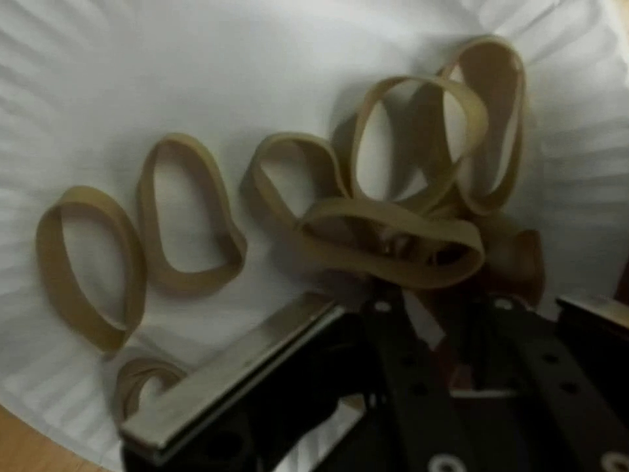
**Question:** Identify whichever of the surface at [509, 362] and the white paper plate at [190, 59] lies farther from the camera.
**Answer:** The white paper plate at [190, 59]

